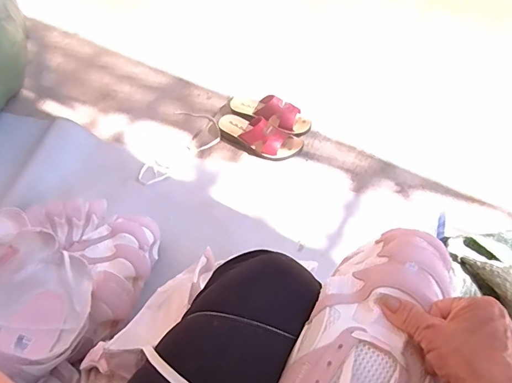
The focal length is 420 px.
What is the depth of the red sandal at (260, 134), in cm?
106.2
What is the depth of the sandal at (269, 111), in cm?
110.6
